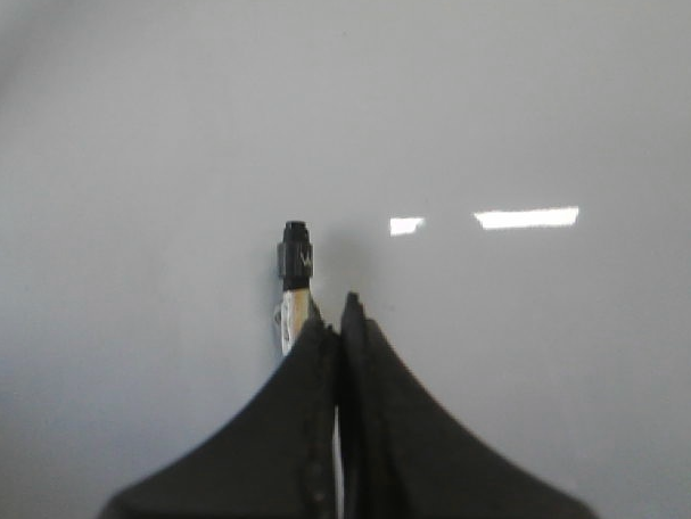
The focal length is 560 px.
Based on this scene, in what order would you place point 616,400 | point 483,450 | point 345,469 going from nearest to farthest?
point 483,450, point 345,469, point 616,400

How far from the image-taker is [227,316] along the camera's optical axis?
36.6 cm

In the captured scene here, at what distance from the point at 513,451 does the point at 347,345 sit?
0.929 ft

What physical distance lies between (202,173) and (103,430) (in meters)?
0.18

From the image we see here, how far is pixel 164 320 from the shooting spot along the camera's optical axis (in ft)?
1.20

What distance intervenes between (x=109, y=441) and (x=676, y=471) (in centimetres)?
35.6

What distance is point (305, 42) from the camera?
1.216ft

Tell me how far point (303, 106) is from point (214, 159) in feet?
0.23

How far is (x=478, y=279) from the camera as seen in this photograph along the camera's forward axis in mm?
361

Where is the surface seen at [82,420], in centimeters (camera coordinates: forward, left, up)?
(36.7, 16.9, -10.3)

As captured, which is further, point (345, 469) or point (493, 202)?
point (493, 202)

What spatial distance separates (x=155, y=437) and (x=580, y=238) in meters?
0.30

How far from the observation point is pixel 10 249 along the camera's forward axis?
0.37 meters

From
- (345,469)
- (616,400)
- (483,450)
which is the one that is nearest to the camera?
(483,450)

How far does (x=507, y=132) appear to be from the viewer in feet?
1.19

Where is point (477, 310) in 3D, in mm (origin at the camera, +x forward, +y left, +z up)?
(360, -85, -32)

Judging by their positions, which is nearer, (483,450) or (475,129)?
(483,450)

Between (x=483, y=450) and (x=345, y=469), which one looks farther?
(x=345, y=469)

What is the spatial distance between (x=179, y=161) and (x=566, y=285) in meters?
0.26

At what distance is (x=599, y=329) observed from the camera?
0.36 meters

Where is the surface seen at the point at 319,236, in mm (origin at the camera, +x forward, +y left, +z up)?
(366, 17, 15)

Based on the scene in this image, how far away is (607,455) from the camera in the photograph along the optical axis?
14.01 inches

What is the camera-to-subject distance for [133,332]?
36.6 cm
